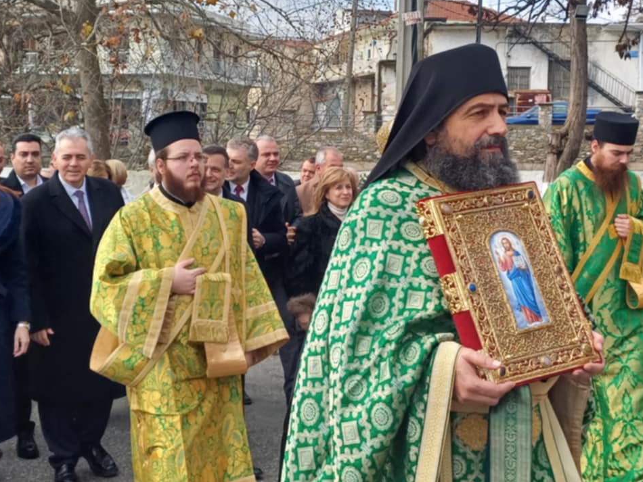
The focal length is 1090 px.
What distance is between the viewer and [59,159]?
6.13 meters

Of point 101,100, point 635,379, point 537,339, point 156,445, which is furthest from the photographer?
point 101,100

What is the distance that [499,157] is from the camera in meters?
2.91

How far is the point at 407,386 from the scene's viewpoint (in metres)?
2.74

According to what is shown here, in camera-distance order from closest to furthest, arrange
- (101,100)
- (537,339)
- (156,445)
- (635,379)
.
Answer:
(537,339)
(156,445)
(635,379)
(101,100)

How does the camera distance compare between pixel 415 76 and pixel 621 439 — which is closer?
pixel 415 76

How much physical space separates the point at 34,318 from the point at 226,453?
1.68m

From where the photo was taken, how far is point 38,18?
12814mm

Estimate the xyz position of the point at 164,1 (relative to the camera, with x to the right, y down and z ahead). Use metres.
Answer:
(-1.80, -2.76, 12.36)

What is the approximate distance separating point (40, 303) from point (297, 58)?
24.1 ft

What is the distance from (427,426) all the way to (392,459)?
0.17 meters

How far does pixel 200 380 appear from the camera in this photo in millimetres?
4919

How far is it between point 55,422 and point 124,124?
842 centimetres

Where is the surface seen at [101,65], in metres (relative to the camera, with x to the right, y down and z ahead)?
(-2.68, -2.13, 13.06)

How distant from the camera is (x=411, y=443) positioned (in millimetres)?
2801

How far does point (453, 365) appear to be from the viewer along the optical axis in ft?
8.86

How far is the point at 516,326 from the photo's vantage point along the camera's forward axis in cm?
274

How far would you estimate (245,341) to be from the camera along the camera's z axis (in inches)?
199

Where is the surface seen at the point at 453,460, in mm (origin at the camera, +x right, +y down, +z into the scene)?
(337, 560, 2909)

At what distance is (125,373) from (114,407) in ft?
12.1

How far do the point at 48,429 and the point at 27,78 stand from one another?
7.67 meters

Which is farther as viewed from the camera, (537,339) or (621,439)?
(621,439)

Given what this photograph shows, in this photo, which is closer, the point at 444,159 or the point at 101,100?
the point at 444,159
